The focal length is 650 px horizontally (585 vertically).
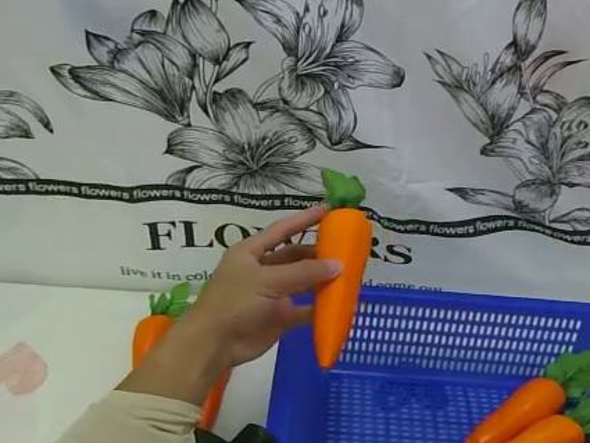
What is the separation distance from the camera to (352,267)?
1.542 feet

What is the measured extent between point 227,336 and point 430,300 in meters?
0.299

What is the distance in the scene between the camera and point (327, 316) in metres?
0.455

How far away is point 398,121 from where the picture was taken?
621 mm

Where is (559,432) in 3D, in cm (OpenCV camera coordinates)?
(24.4, 21.6, 58.5)

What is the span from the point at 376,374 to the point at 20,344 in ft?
1.214

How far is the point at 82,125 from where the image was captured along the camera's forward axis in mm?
660

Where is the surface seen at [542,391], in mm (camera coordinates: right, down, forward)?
(243, 186, 625)

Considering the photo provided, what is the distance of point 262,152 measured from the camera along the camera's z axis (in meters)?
0.666

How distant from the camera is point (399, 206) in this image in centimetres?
65.9

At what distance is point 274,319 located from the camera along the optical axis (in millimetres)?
474

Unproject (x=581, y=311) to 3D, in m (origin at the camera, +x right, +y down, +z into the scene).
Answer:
(0.292, 0.102, 0.645)

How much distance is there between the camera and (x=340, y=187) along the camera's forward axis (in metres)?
0.528

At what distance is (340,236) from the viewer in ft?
1.591
